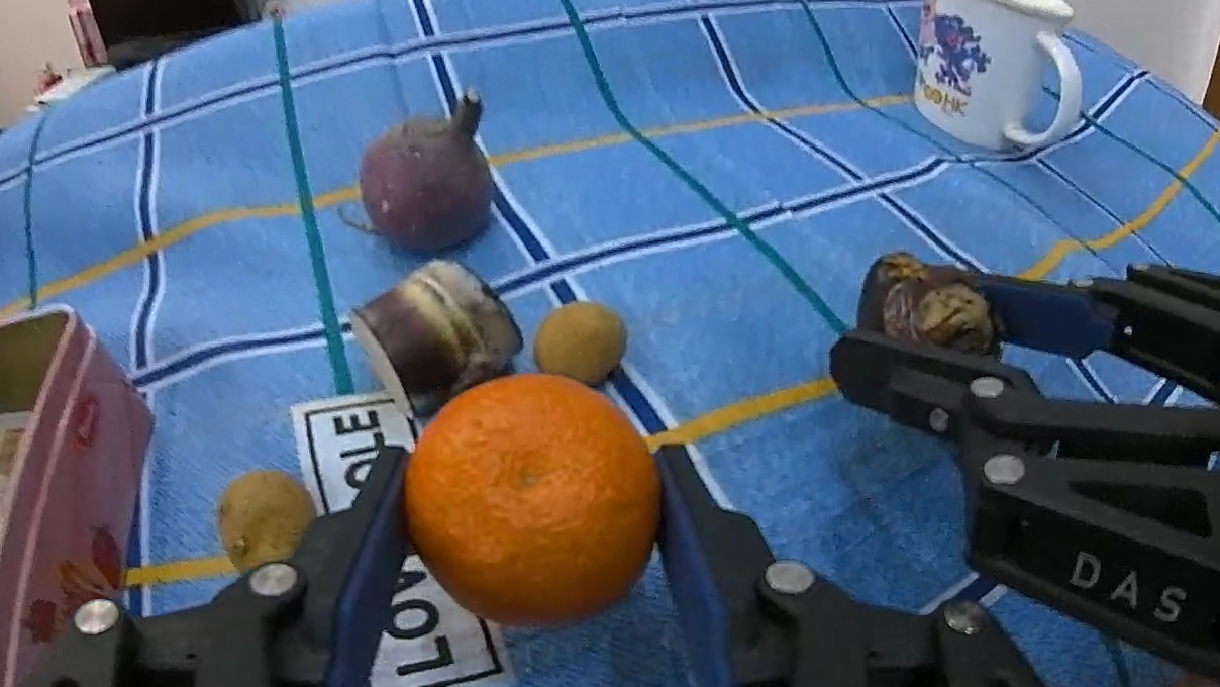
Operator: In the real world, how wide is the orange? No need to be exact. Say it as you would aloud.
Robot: Four centimetres
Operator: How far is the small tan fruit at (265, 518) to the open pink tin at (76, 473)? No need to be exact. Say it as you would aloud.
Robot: Six centimetres
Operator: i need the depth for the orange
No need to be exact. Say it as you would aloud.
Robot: Nine centimetres
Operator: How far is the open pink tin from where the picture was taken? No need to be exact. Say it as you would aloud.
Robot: Thirteen centimetres
